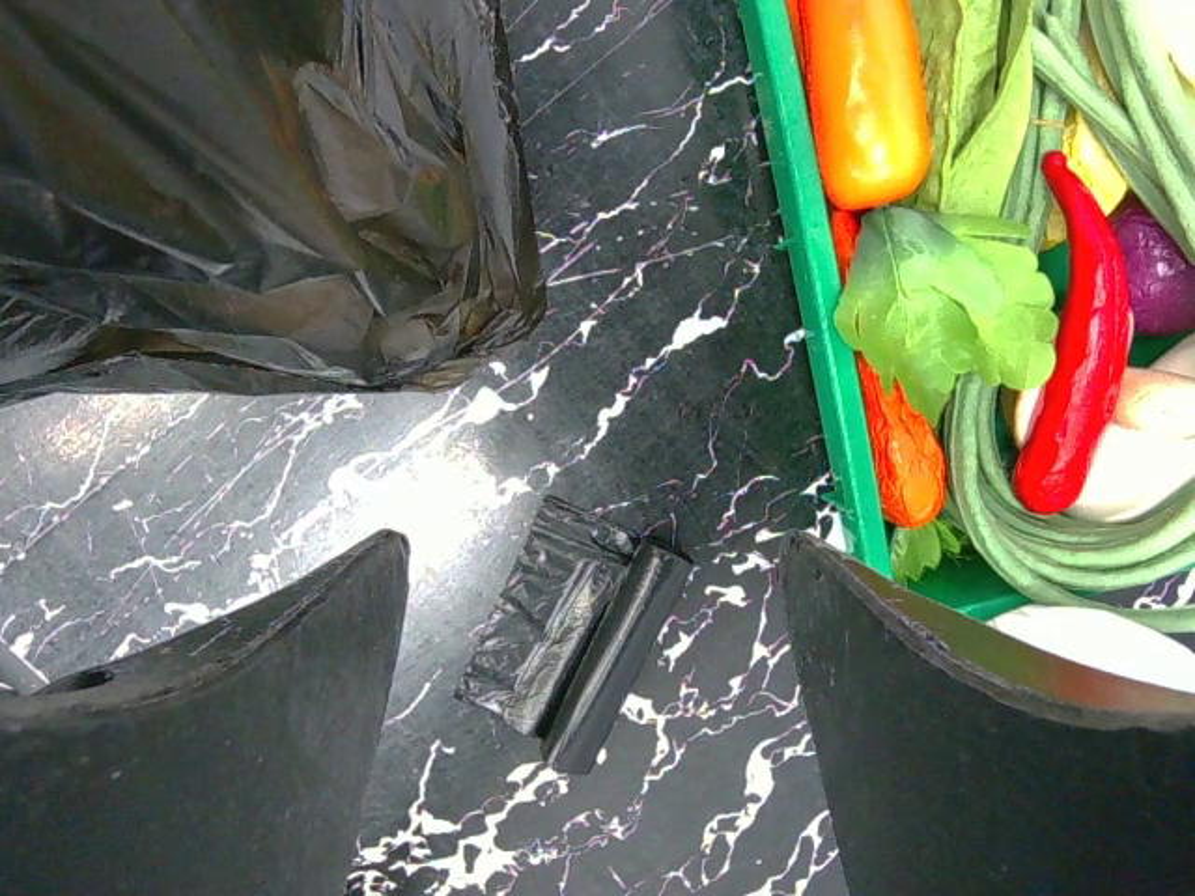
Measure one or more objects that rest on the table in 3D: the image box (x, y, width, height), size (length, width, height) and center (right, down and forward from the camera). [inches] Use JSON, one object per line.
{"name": "black plastic bag", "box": [456, 497, 237, 278], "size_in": [4.7, 3.0, 1.0], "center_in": [-0.6, 3.6, 14.3]}

